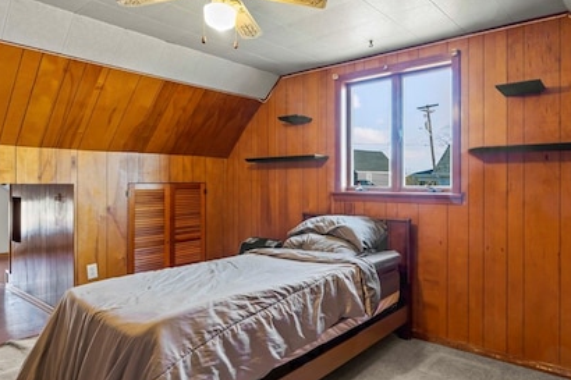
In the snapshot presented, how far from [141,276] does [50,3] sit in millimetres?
1823

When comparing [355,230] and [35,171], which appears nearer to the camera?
[355,230]

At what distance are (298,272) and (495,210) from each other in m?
1.51

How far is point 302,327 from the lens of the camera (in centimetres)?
210

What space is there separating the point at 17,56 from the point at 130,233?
1.78 meters

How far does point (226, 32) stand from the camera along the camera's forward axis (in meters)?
3.10

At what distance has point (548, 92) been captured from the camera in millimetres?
2484

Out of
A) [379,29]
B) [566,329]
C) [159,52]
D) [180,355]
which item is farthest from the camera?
[159,52]

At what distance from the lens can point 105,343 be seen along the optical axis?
5.72 ft

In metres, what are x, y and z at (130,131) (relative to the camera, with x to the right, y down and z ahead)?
(-1.39, -0.53, 3.90)

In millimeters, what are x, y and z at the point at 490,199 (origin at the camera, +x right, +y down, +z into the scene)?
(1512, 71, 2743)

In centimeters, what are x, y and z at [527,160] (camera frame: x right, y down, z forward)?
(169, -20, 258)

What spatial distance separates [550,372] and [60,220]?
4302 millimetres

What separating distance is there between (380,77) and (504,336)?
2.31 meters

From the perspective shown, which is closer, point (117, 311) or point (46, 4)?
point (117, 311)

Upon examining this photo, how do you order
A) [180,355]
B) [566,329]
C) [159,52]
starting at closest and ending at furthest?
[180,355] → [566,329] → [159,52]

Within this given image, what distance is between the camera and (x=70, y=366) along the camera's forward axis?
1933 mm

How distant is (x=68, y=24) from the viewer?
9.63ft

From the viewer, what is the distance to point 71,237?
384 cm

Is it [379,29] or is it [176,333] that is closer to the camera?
[176,333]

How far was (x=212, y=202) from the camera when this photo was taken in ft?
15.4

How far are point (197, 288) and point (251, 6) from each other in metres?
1.78

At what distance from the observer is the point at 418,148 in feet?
10.8
